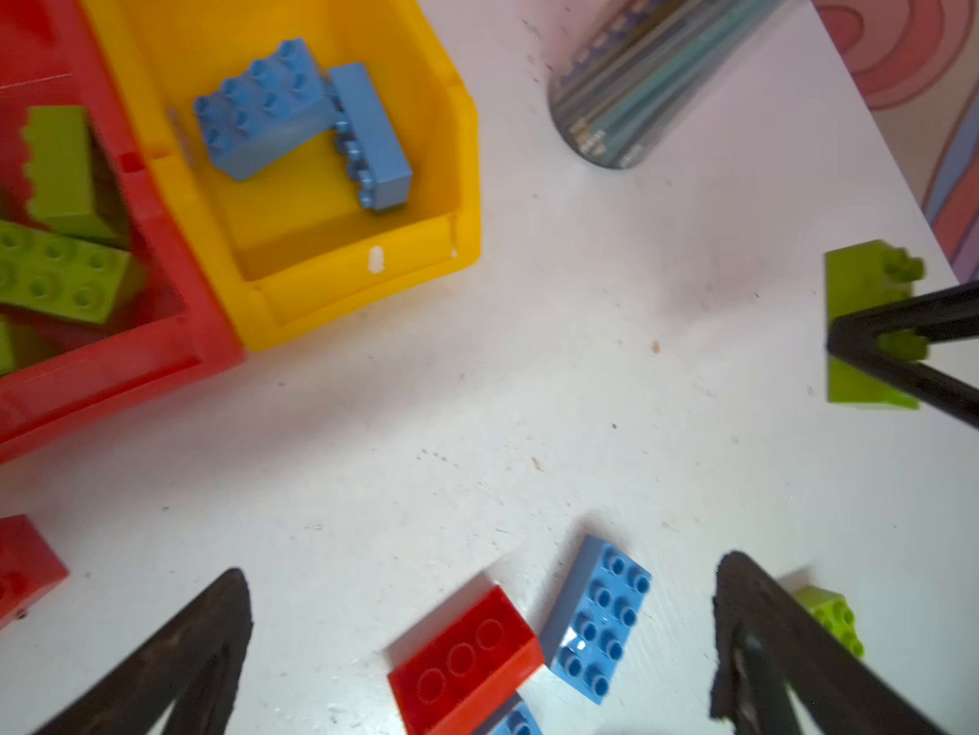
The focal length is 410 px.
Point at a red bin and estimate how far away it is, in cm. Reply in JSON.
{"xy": [48, 394], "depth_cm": 14.9}
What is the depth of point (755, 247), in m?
0.301
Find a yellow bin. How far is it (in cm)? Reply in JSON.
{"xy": [342, 299], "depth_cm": 18.6}
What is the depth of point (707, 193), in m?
0.300
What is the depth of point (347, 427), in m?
0.211
